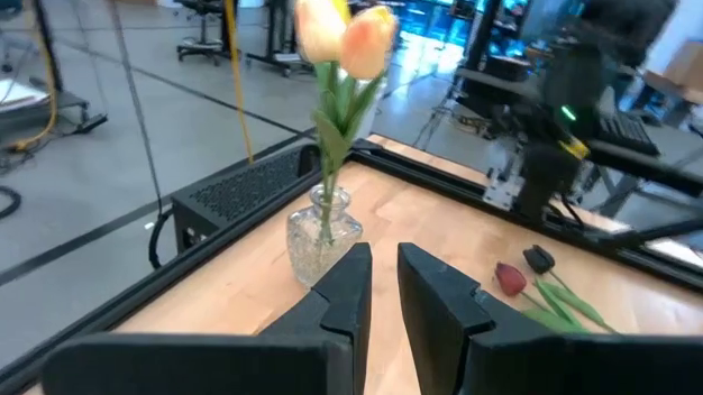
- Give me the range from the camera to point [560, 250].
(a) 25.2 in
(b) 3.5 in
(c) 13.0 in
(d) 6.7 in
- (a)
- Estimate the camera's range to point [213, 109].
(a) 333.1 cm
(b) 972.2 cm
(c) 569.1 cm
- (a)
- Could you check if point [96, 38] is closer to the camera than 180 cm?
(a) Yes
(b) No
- (b)
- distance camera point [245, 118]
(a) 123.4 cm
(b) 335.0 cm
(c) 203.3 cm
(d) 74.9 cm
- (b)
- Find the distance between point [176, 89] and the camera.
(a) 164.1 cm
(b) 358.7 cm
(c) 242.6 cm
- (b)
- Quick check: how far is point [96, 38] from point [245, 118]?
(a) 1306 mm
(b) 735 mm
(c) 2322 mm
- (c)
